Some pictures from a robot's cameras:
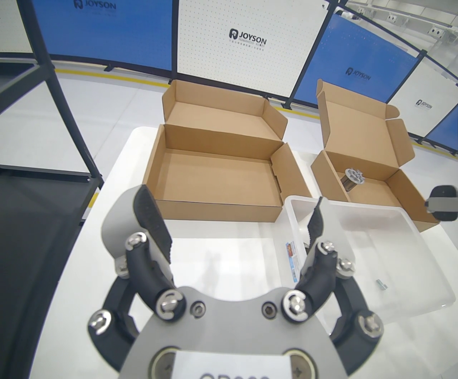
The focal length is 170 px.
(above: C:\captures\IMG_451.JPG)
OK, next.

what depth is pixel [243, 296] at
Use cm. 27.3
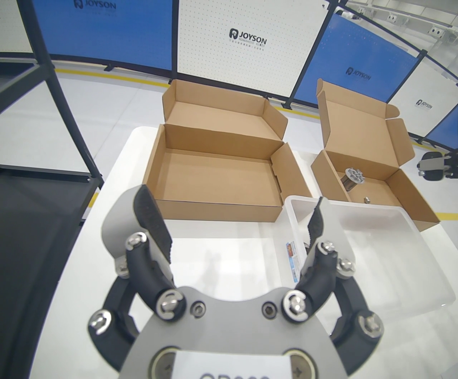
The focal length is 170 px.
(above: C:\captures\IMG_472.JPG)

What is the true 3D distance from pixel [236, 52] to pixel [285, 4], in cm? 57.9
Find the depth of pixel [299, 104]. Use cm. 232.5
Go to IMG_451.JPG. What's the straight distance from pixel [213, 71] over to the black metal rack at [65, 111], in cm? 177.8
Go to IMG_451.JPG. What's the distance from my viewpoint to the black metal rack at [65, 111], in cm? 37.0
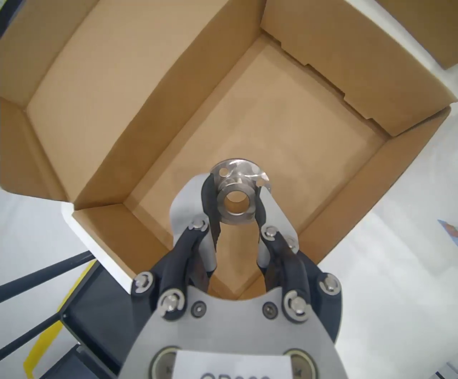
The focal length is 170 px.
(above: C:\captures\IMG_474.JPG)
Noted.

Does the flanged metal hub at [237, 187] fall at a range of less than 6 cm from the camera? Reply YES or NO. NO
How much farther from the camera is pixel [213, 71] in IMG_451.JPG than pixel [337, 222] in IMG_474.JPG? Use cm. 160.5
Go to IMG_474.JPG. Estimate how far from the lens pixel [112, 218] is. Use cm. 18.9
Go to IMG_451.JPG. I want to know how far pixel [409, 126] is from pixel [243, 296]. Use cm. 398.5
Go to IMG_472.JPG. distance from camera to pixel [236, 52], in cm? 166.3
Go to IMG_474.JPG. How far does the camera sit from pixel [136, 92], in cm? 16.3
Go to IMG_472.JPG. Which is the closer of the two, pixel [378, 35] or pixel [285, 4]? pixel [285, 4]
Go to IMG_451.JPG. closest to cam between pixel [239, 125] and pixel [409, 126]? pixel [239, 125]
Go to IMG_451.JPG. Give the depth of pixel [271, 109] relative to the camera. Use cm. 53.9
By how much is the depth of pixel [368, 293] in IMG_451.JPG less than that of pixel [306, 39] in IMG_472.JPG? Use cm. 132.6
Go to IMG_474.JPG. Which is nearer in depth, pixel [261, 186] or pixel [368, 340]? pixel [261, 186]
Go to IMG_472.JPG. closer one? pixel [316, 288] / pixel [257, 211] pixel [316, 288]
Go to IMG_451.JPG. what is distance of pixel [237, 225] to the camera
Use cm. 34.8
